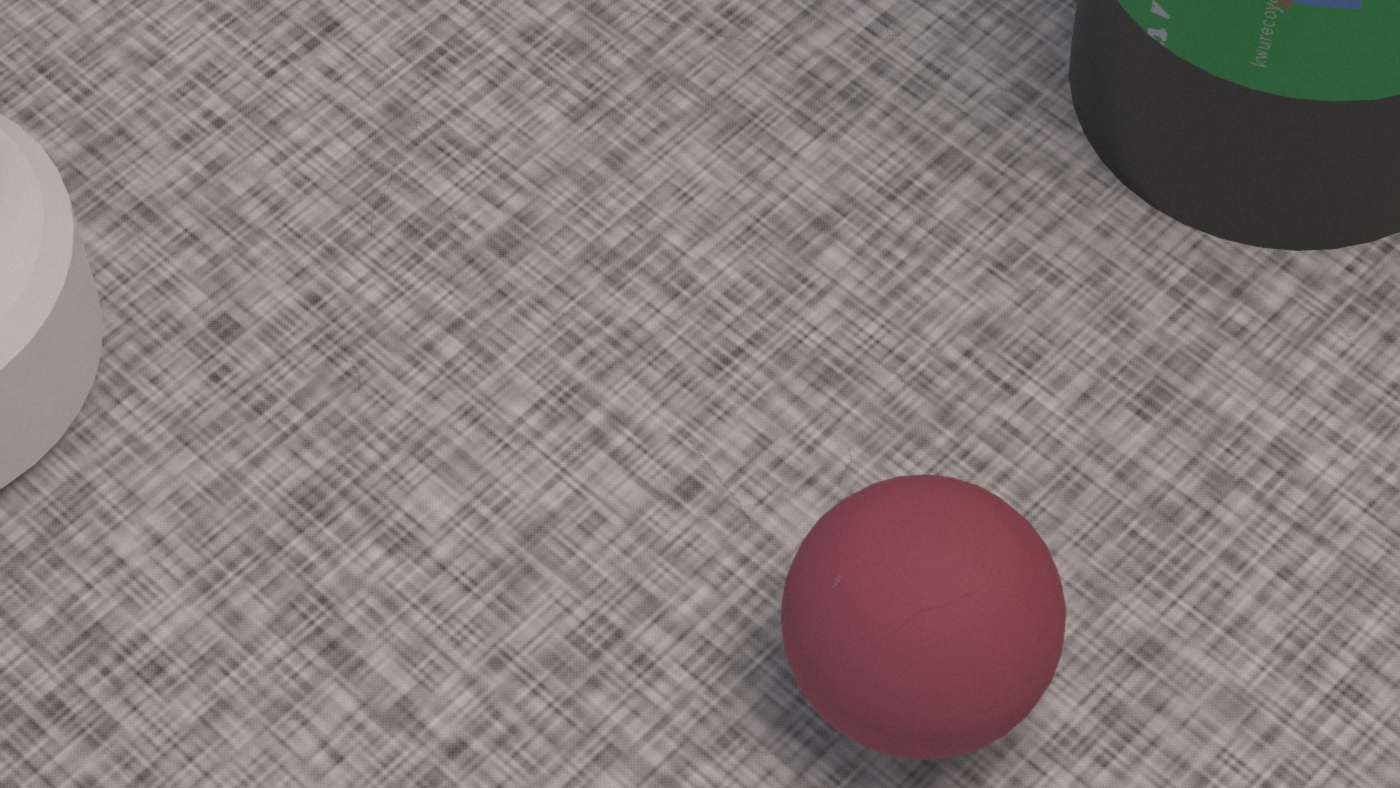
> Which one is more distant from the lens: the spot at pixel (525,325) or the spot at pixel (852,664)?
the spot at pixel (525,325)
> How far from the camera would you say the ball at (923,617) is? Use millimetres.
442 mm
> Estimate depth: the spot at pixel (999,599). Use millimetres.
444 mm
